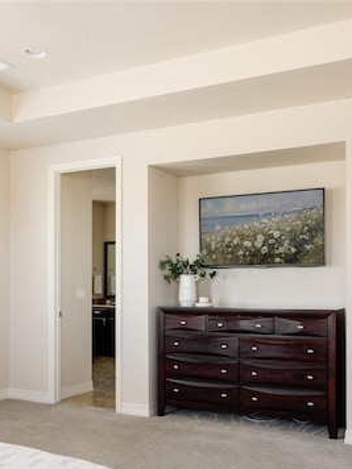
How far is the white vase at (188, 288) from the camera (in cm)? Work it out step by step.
Edges: (187, 274), (187, 306)
Actual span ≈ 31.0 cm
Span in pixels = 306 - 274 = 32 px
Focal length ≈ 510 px
Distance = focal length × actual span / span in pixels = 510 × 31.0 / 32 = 494.1 cm
